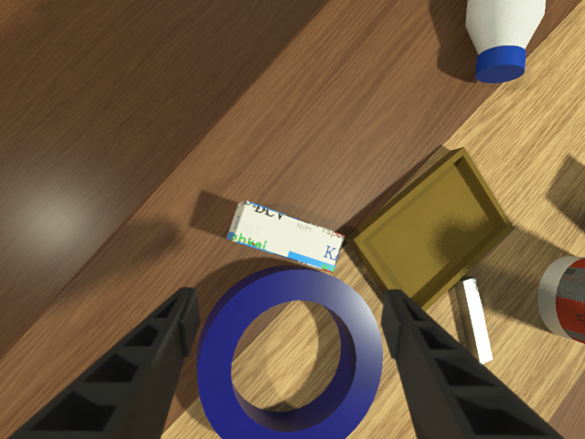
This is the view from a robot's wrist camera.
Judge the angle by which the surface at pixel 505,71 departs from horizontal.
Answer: 90 deg.
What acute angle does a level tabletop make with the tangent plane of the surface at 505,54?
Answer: 34 deg.
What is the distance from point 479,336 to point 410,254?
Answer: 7.8 centimeters.
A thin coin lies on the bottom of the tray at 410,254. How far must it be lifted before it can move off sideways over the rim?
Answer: 0.9 centimeters.
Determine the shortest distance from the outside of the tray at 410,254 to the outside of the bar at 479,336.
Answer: 0.5 centimeters.
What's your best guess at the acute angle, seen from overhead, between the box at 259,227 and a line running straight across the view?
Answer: 18 deg.
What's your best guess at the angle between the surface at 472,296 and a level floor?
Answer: 1 deg.
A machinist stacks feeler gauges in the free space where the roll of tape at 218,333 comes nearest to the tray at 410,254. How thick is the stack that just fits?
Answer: 2.1 centimeters.
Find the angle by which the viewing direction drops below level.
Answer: 74 deg.
